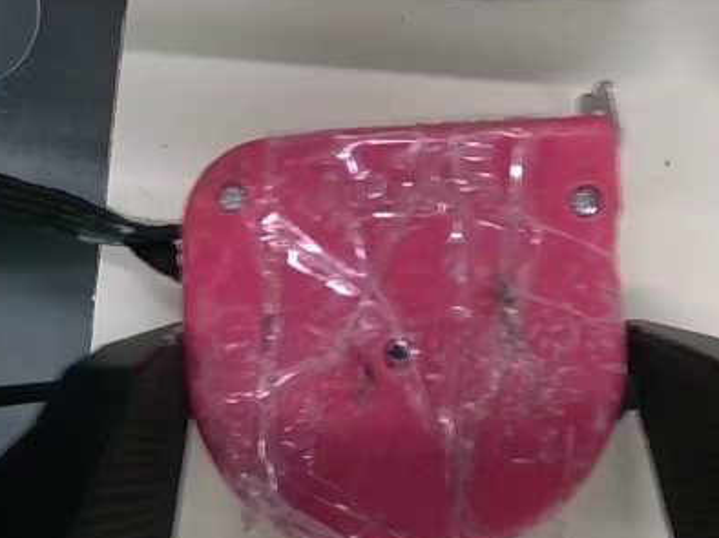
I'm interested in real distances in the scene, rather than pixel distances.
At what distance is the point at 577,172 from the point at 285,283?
40mm

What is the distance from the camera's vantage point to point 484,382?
0.089 meters

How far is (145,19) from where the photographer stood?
111 mm

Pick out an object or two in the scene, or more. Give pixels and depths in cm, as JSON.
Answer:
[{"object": "black strap", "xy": [10, 196], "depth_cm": 10.7}]

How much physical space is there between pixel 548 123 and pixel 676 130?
1.18 inches

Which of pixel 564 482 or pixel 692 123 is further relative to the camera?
pixel 692 123

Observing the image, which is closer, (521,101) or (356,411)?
(356,411)

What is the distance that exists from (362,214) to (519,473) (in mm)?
38

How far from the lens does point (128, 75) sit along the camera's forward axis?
111mm

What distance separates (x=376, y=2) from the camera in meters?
0.110

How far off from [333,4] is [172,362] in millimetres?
60

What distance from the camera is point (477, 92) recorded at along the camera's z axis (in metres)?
0.110

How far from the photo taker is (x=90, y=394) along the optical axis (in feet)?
0.248

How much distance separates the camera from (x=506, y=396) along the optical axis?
0.291 feet

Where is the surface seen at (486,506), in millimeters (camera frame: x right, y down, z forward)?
(16, 30, 89)

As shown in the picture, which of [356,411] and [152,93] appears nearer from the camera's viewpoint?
[356,411]

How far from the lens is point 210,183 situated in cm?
9.3

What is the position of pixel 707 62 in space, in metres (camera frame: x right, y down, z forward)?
(0.054, -0.032, 0.110)
